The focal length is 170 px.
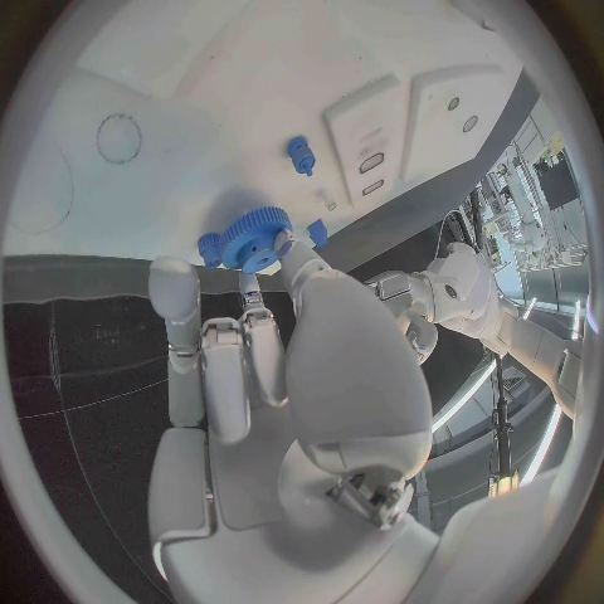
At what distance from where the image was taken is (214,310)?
61.8 cm

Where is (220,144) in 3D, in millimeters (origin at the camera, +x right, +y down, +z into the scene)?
(-41, -69, 73)

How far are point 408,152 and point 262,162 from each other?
0.426 feet

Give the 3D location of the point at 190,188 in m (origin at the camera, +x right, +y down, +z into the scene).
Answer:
(-0.068, -0.058, 0.087)

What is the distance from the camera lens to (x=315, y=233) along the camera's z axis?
0.635 feet

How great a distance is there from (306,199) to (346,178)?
0.04m

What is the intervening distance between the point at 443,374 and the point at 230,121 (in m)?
1.46

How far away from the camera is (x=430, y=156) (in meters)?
0.12

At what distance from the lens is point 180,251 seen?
133mm

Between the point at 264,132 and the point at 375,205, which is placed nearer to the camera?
the point at 264,132

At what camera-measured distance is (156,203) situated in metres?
0.08

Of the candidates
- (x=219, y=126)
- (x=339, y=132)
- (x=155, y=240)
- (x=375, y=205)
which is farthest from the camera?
(x=375, y=205)

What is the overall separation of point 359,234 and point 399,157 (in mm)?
172

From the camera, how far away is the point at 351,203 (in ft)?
0.58

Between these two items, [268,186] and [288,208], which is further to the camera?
[288,208]

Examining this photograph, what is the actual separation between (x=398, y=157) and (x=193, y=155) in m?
0.17

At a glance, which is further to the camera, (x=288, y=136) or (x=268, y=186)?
(x=268, y=186)

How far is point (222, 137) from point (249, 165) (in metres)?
0.03

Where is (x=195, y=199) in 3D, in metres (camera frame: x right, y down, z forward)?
(-0.069, -0.056, 0.097)

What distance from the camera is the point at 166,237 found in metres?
0.11

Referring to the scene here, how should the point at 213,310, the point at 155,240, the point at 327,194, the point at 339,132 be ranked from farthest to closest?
the point at 213,310 → the point at 327,194 → the point at 155,240 → the point at 339,132

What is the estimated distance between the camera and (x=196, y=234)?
12.7 centimetres

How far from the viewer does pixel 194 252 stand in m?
0.15
